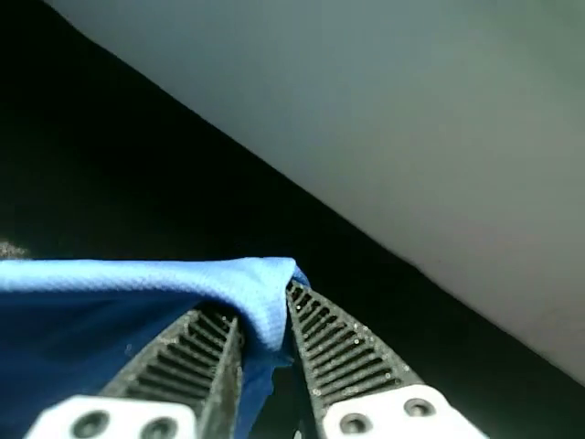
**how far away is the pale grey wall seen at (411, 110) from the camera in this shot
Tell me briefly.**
The pale grey wall seen at (411, 110) has a depth from the camera of 30.9 cm.

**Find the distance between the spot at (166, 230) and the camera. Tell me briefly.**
The spot at (166, 230) appears at a camera distance of 32.7 cm.

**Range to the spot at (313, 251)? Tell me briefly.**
The spot at (313, 251) has a depth from the camera of 37.3 cm.

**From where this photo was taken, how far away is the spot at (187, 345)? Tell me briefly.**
The z-distance from the camera to the spot at (187, 345) is 9.7 cm.

